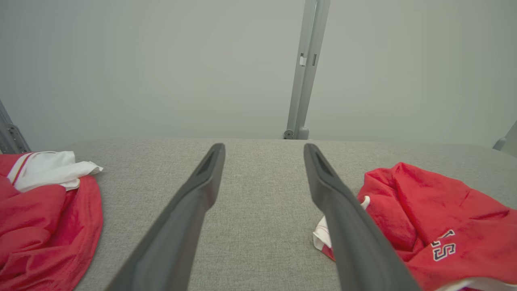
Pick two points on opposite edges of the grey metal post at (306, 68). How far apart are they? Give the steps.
Real size ≈ 7.1 cm
Endpoints: (295, 67), (316, 70)
Apparent size = √((316 − 295)² + (70 − 67)²) = 21 px
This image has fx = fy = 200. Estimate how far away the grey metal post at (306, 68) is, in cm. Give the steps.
Distance = focal length × real size ÷ apparent size = 200 × 7.1 ÷ 21 = 67.6 cm
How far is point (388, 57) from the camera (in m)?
0.632
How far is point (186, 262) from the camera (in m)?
0.063
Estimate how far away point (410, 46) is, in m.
0.617
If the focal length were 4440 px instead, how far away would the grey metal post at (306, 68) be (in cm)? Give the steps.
Distance = focal length × real size ÷ apparent size = 4440 × 7.1 ÷ 21 = 1501.1 cm
